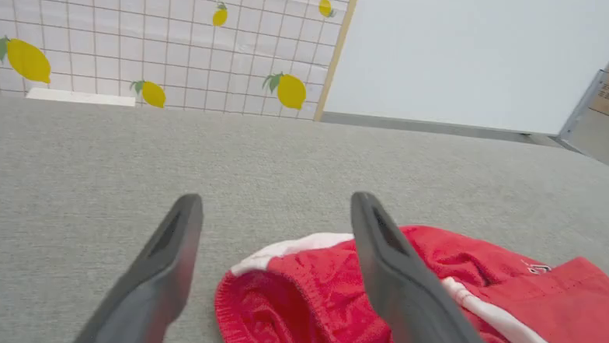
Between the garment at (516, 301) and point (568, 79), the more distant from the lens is point (568, 79).
